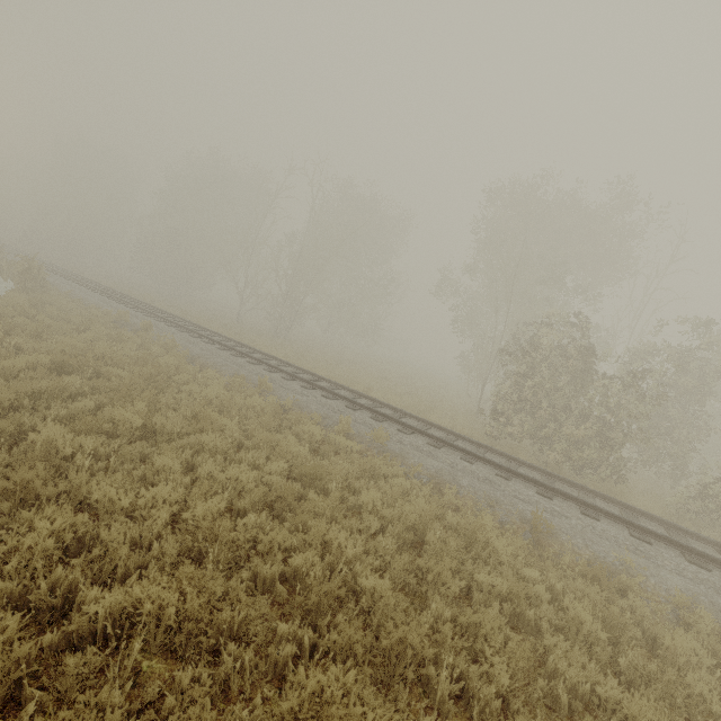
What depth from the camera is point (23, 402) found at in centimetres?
662

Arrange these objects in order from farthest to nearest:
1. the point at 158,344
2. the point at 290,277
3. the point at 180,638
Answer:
the point at 290,277 > the point at 158,344 > the point at 180,638

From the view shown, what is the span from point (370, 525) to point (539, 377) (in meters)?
10.2

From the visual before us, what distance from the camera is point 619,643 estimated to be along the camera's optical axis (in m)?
5.24

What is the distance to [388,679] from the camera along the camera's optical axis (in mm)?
3715

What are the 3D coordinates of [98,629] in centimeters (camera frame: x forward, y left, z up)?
(315, 229, -235)

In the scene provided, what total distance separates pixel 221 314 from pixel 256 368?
20.3 metres

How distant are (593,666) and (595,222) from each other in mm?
25673

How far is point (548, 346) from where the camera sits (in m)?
12.9

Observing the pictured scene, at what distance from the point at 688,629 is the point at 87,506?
951cm

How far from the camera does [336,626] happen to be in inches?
157

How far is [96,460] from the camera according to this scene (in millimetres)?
5863

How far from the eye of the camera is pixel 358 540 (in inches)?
199

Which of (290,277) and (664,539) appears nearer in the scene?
(664,539)

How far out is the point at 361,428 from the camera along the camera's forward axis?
414 inches

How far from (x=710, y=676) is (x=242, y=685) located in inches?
227

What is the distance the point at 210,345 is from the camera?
15.5 metres

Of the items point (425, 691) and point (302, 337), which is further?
point (302, 337)

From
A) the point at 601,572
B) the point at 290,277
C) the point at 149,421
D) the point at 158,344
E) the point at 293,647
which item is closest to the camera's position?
the point at 293,647

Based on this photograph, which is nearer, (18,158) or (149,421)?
(149,421)

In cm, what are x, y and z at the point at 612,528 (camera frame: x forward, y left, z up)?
(807, -564, -377)
